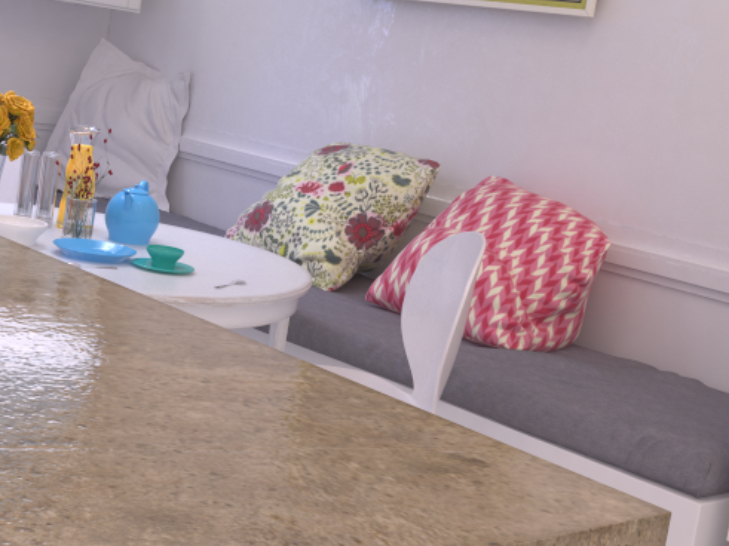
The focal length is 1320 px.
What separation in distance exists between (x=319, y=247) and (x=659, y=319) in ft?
3.26

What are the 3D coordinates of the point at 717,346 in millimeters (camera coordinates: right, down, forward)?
(928, 190, 3571)

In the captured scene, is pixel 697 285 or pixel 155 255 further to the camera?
pixel 697 285

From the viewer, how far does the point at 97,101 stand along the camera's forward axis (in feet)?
17.2

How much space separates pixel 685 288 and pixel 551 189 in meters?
0.53

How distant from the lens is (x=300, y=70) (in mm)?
4711

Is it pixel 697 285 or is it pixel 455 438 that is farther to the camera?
pixel 697 285

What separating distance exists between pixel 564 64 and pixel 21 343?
9.47 feet

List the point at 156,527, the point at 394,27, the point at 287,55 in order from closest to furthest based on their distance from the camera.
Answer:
the point at 156,527 < the point at 394,27 < the point at 287,55

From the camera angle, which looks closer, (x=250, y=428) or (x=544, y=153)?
(x=250, y=428)

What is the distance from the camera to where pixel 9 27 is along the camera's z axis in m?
5.23

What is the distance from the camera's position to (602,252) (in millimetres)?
3596

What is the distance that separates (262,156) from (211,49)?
549 millimetres

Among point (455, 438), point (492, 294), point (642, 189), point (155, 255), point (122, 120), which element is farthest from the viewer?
point (122, 120)

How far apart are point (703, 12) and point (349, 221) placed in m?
1.18

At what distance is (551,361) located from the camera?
3407mm

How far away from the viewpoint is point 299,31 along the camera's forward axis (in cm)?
472

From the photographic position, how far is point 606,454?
9.61 ft

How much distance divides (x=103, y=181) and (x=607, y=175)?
2.17 meters

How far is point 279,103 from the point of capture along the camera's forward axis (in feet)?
15.7

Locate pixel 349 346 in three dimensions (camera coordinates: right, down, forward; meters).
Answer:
(-0.04, 0.19, 3.44)

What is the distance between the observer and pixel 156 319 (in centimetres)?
147

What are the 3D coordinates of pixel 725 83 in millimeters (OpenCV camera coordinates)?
(955, -505, 3550)
